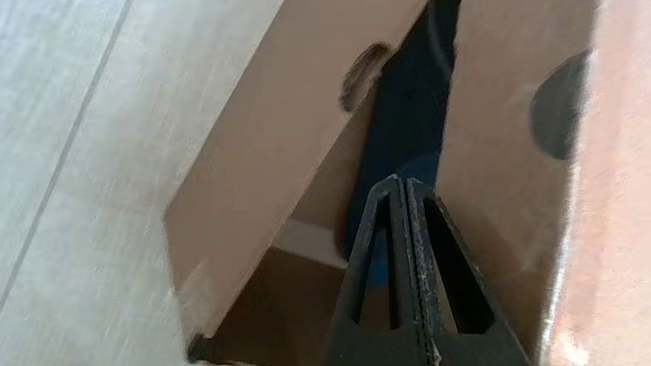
The point at 32,357 and the point at 221,65: which is further from the camera? the point at 32,357
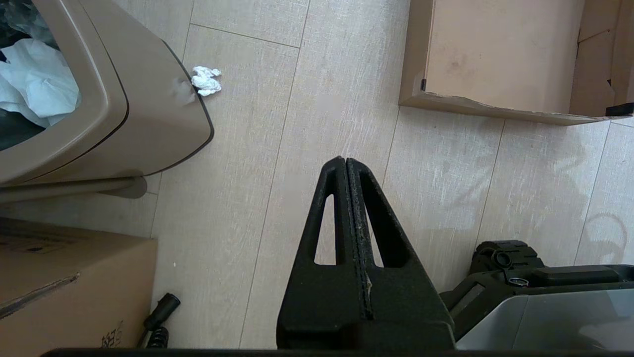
The point at 264,311 and the point at 115,150: which is further from the camera? the point at 264,311
